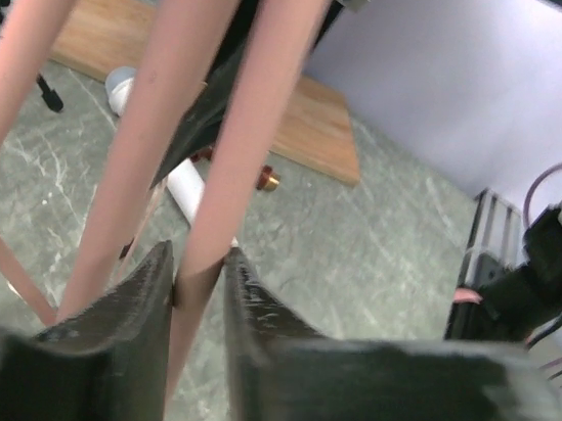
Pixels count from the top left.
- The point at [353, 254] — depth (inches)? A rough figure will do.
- 20 inches
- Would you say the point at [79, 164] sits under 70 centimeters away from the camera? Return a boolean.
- true
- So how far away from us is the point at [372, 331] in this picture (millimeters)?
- 443 millimeters
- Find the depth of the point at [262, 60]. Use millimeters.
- 106 millimeters
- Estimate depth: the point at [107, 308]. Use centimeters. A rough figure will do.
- 9 centimeters
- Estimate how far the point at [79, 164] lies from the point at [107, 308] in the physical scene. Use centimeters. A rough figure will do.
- 35 centimeters
